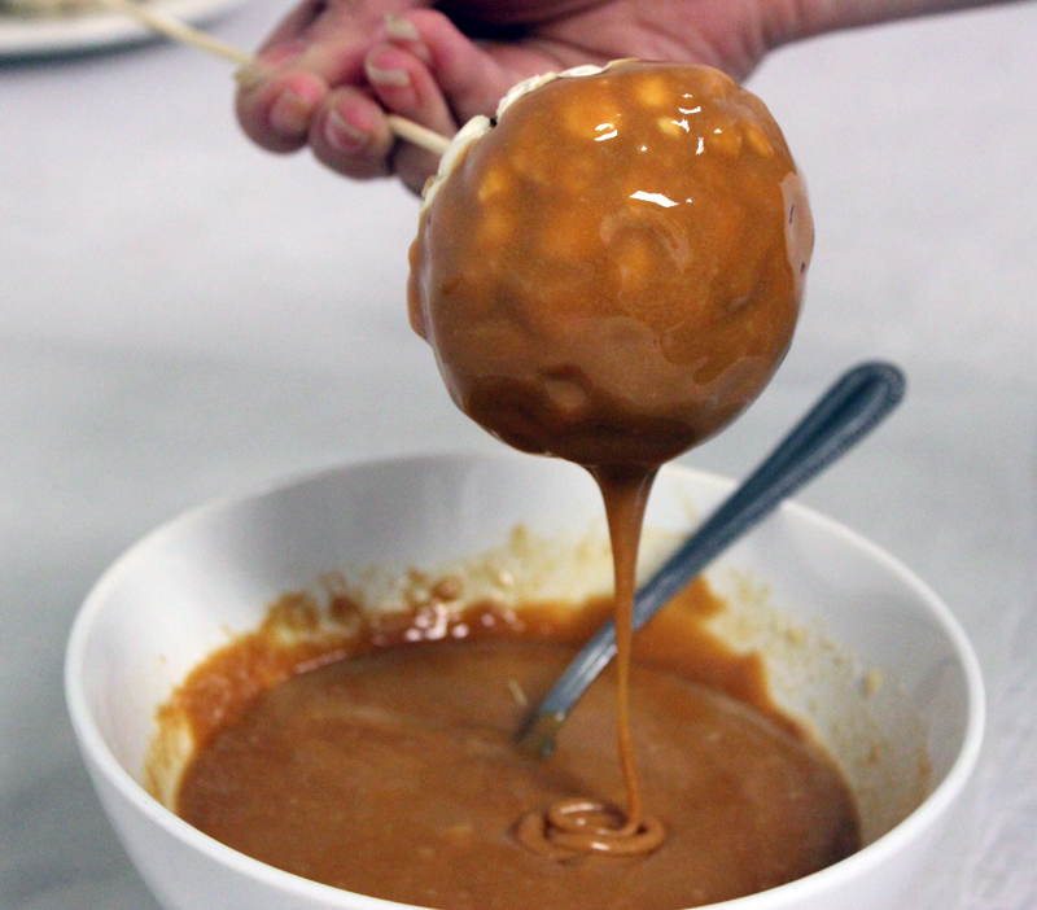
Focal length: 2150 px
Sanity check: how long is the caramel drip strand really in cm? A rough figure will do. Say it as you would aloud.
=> seven centimetres
